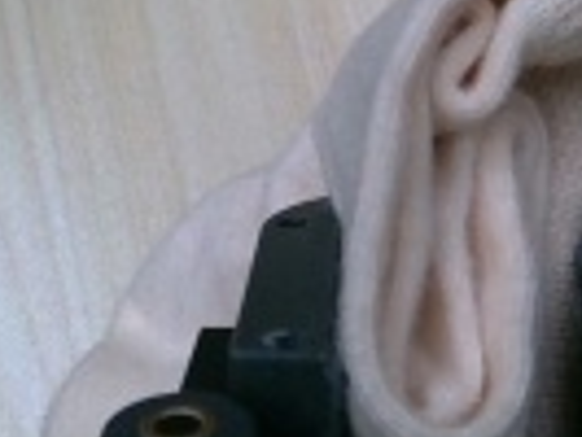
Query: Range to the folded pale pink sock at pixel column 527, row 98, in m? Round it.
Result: Around 0.09 m.
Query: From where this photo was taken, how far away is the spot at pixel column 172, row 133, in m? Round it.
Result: Around 0.16 m.
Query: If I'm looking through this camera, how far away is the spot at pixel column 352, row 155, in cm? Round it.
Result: Around 9 cm.
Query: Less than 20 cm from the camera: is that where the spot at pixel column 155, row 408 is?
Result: Yes.
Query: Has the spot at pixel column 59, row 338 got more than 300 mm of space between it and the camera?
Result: No.
